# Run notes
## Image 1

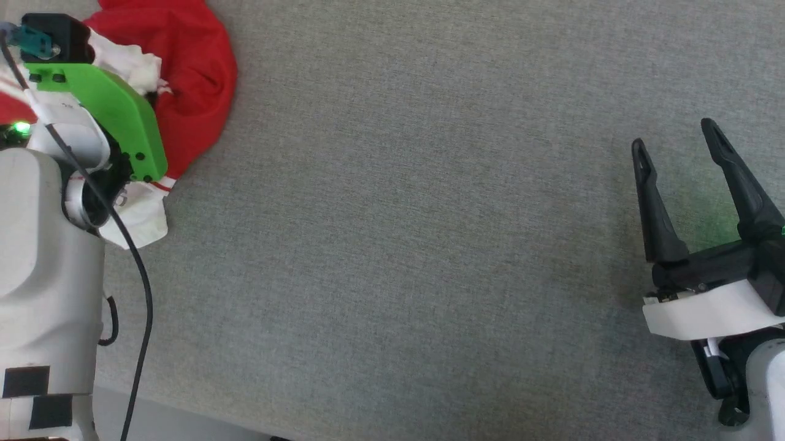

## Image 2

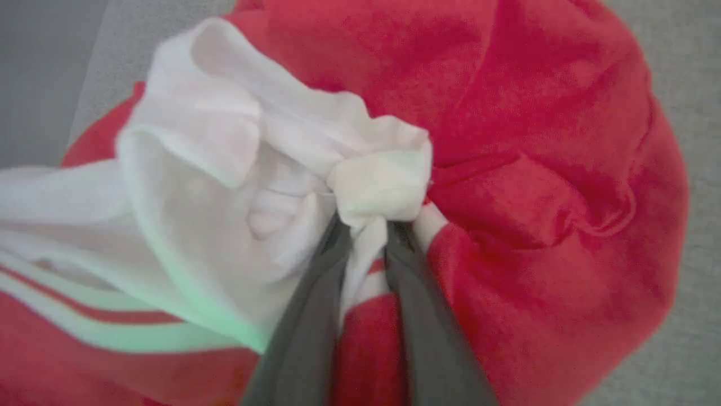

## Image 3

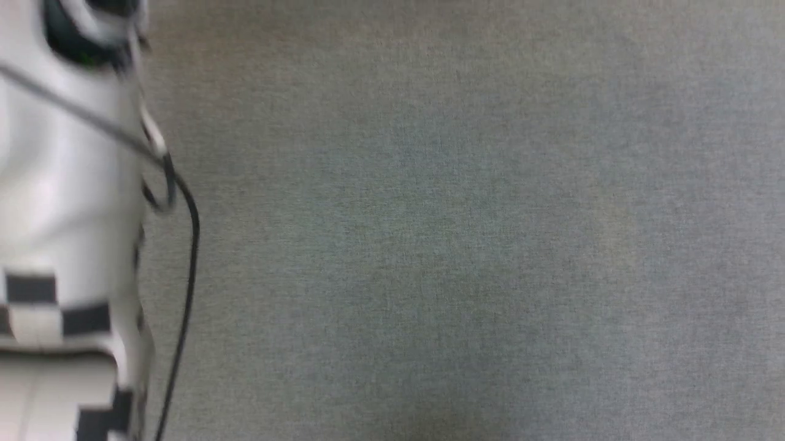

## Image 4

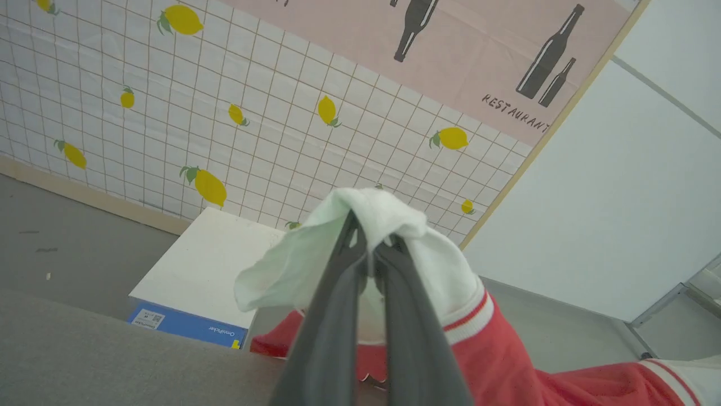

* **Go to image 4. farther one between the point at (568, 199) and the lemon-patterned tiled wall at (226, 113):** The point at (568, 199)
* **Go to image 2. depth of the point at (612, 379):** 88 millimeters
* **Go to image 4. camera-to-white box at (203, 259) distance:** 595 millimeters
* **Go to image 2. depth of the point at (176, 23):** 148 millimeters
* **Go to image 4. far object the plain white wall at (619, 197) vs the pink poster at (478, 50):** The plain white wall
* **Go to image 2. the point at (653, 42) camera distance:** 94 millimeters
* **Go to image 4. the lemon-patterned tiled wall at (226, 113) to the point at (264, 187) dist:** 191 millimeters
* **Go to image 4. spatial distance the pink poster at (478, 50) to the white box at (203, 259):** 714 millimeters
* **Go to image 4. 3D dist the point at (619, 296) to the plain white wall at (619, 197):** 586 millimeters
